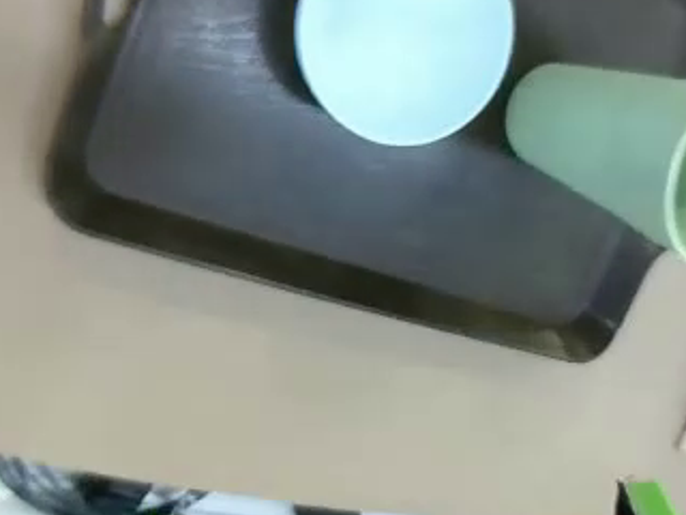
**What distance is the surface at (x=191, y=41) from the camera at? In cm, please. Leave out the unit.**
38.4

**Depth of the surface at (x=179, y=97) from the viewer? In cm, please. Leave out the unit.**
39.2

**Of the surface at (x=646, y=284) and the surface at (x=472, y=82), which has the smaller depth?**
surface at (x=472, y=82)

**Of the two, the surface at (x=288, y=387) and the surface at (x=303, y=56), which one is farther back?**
surface at (x=288, y=387)

